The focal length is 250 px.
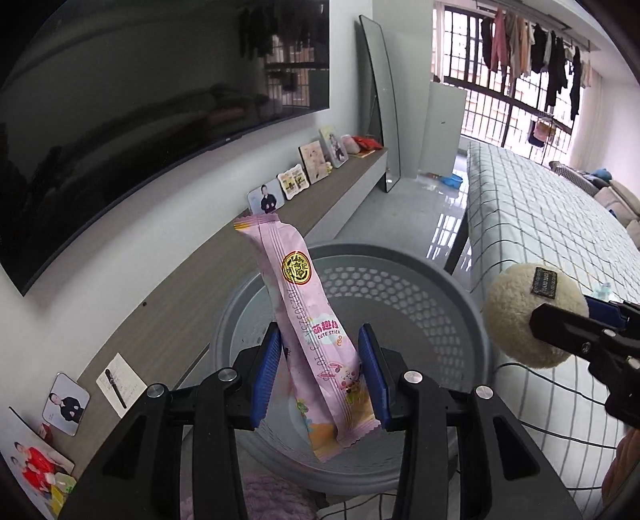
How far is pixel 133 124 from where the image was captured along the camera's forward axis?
37.0 cm

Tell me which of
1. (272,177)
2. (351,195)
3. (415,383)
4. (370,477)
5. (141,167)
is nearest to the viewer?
(415,383)

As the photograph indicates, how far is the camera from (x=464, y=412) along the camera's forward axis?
0.060 meters

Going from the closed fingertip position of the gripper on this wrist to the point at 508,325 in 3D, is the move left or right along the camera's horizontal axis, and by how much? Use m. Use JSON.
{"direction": "right", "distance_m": 0.100}

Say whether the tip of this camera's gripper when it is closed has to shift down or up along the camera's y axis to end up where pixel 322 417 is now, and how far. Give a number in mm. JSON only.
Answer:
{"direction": "down", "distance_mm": 35}

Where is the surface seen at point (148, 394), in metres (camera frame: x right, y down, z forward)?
(-0.057, 0.042, 0.058)

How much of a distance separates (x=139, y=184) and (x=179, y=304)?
35.4 cm

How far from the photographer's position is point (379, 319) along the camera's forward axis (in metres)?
0.346

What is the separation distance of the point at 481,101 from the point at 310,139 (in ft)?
10.805

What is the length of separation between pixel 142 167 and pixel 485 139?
418.4cm

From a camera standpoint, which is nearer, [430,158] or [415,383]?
[415,383]

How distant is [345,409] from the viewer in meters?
0.097

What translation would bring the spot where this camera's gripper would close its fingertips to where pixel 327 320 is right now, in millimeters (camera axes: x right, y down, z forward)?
(3, -12, -25)

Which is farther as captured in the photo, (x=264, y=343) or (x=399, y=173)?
(x=399, y=173)

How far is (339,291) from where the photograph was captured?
0.332 meters

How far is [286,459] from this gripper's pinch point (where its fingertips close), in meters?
0.102

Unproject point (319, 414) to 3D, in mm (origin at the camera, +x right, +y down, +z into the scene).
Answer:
(-1, 68, 101)

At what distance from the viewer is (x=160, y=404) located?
0.183 ft

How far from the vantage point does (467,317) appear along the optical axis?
0.717 feet

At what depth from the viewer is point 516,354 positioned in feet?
0.318

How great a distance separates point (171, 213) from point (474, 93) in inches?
160.46

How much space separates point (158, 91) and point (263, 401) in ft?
2.232

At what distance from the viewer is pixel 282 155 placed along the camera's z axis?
3.424ft

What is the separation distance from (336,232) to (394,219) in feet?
2.192

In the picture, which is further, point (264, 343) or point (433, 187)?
point (433, 187)

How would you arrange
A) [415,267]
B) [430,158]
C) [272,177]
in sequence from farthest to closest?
1. [430,158]
2. [272,177]
3. [415,267]

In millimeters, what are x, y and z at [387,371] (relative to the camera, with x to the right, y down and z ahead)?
(24, 38, 81)
